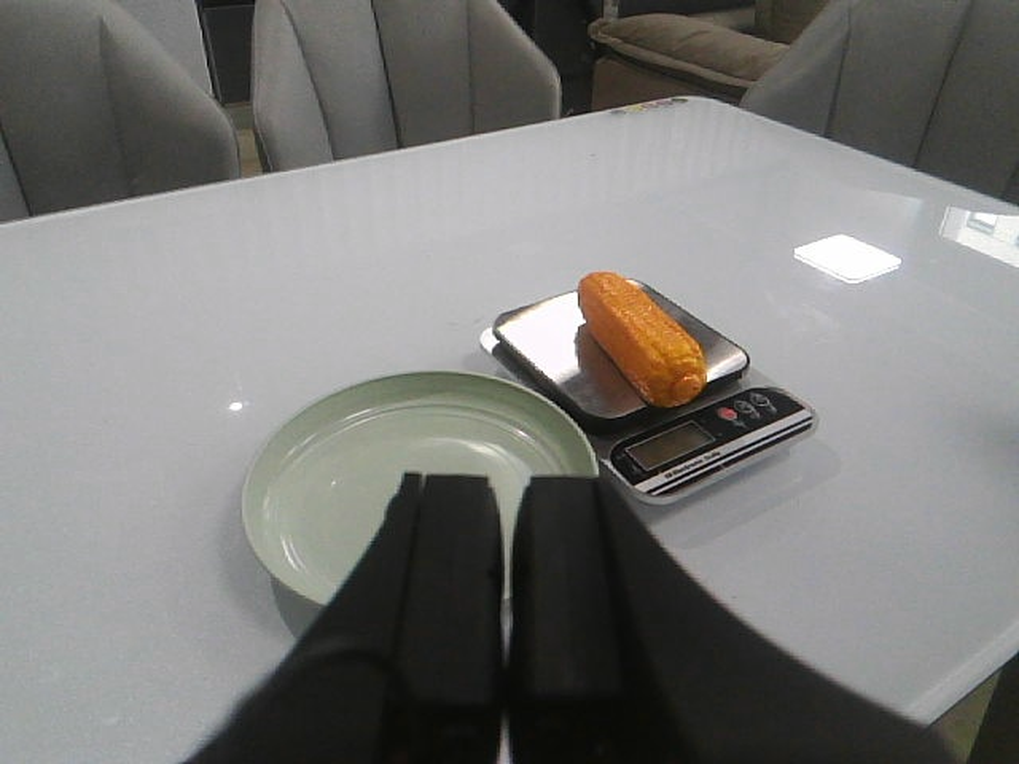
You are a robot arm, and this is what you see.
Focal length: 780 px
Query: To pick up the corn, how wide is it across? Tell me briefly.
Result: From the image, the width of the corn is estimated at 4.4 cm.
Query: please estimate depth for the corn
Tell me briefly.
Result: The distance from the camera to the corn is 47.1 cm.
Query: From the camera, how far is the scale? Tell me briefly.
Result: The scale sits 46.7 cm from the camera.
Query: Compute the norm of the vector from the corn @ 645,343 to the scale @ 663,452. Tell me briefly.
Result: A straight line from the corn @ 645,343 to the scale @ 663,452 would be 6.7 cm long.
